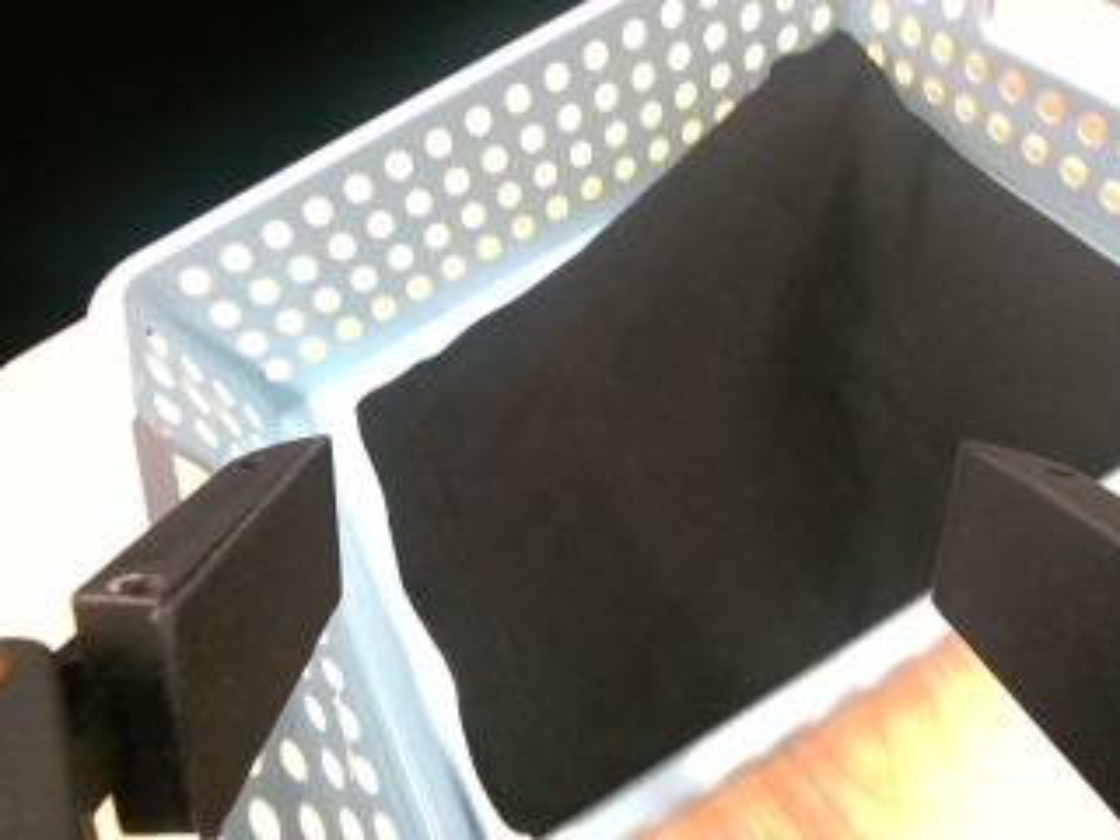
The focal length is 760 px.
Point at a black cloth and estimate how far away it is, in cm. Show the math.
Pixel: (663, 456)
Endpoints: (419, 610), (1031, 210)
Apparent span = sqrt((1031 - 419)^2 + (610 - 210)^2) = 731 px
True span: about 22.2 cm
Depth = focal length * true span / apparent span = 760 * 22.2 / 731 = 23.1 cm
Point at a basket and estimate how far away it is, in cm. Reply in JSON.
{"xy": [323, 281], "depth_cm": 26.4}
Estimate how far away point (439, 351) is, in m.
0.270
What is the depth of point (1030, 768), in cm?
17.9
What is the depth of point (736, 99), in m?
0.292
